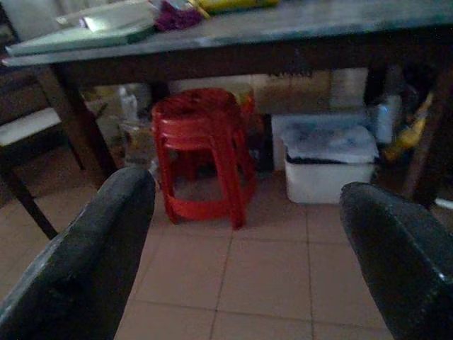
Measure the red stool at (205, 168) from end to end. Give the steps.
Real size ≈ 47.2 cm
Endpoints: (193, 90), (214, 217)
Apparent size = sqrt((214 - 193)^2 + (217 - 90)^2) = 129 px
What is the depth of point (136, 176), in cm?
8.7
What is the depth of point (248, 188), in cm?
111.7
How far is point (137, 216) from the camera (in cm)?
8.3
